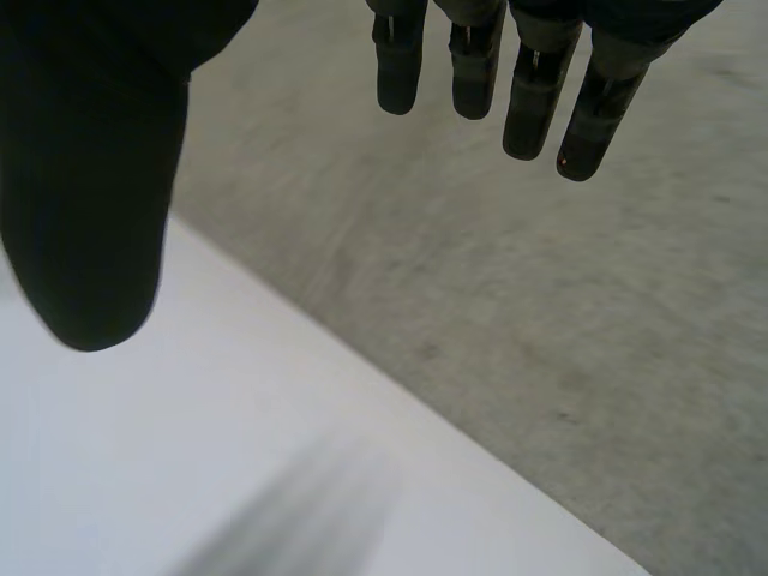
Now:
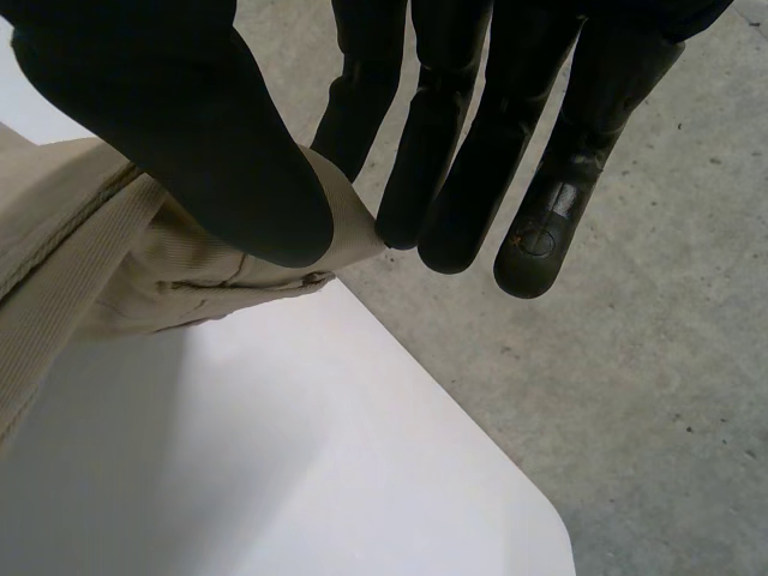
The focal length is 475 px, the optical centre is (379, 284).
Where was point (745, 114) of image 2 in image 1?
[739, 152]
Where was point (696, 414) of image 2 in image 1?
out of view
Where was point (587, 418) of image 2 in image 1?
[662, 473]
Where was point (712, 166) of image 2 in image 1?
[720, 204]
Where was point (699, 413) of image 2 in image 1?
out of view
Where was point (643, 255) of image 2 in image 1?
[676, 300]
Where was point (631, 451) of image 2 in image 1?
[721, 503]
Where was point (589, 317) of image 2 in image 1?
[637, 370]
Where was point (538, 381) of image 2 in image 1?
[601, 442]
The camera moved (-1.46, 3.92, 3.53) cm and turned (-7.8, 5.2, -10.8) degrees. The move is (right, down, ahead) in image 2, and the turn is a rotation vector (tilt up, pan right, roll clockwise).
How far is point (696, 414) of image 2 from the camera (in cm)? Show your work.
Match in image 1: out of view, so can't triangulate
Estimated depth ≈ 60.7 cm
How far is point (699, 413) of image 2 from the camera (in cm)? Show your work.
Match in image 1: out of view, so can't triangulate
Estimated depth ≈ 60.6 cm
